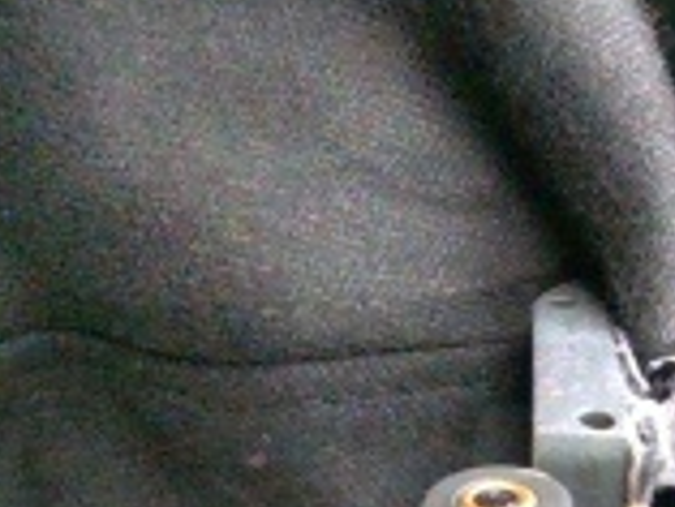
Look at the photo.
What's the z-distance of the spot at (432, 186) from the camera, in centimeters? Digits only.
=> 11.9
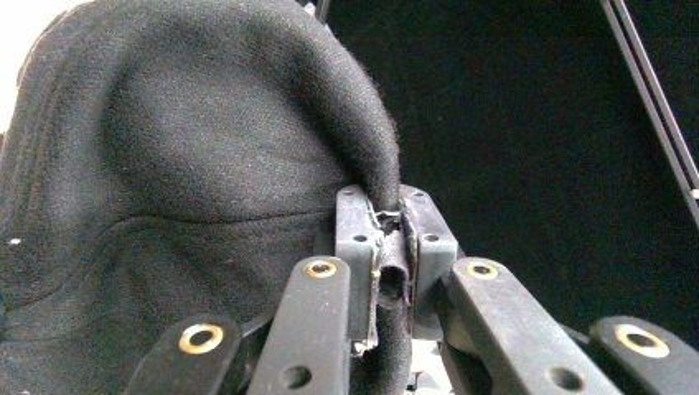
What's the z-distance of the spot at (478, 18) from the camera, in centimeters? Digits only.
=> 117.4
